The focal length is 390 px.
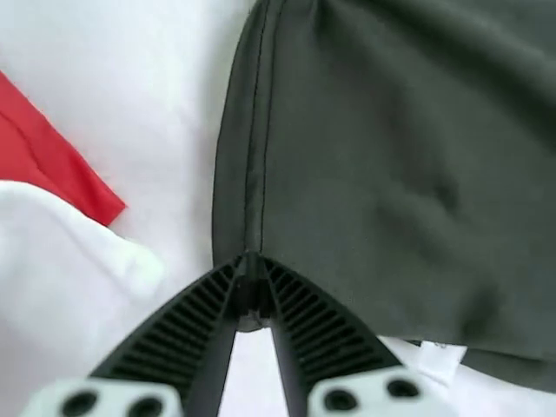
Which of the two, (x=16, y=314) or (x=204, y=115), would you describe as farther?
(x=204, y=115)

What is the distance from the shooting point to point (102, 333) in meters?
0.146

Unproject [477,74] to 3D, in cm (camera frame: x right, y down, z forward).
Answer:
(7.7, -5.2, 15.2)

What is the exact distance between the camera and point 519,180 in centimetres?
15.3

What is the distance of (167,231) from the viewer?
0.165 m

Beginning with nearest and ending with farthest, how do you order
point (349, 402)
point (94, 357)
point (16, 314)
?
1. point (349, 402)
2. point (16, 314)
3. point (94, 357)

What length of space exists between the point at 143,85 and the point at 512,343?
17.8 centimetres

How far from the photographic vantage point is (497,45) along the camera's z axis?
0.149 m

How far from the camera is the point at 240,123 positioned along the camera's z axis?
154mm

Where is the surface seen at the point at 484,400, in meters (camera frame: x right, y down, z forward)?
(0.084, 0.078, 0.161)

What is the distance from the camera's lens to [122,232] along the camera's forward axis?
0.543 ft

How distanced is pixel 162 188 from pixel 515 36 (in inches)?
5.95

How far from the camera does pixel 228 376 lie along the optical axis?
16.5 centimetres

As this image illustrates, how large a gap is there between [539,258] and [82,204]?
180 mm

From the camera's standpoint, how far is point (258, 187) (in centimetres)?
15.4

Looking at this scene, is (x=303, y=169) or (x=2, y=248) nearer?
(x=2, y=248)

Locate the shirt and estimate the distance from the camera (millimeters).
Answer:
[390, 155], 156 millimeters

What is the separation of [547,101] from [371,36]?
0.071m
